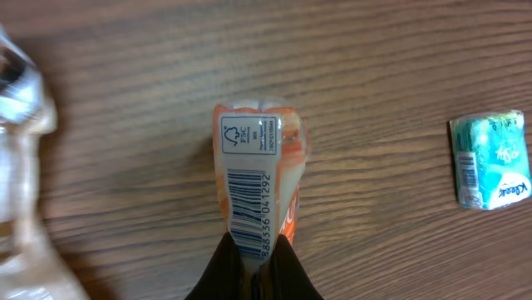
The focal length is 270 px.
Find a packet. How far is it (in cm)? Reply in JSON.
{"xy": [486, 133], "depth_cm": 20.9}
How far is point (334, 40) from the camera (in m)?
0.207
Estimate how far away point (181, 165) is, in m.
0.177
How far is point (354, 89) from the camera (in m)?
0.211
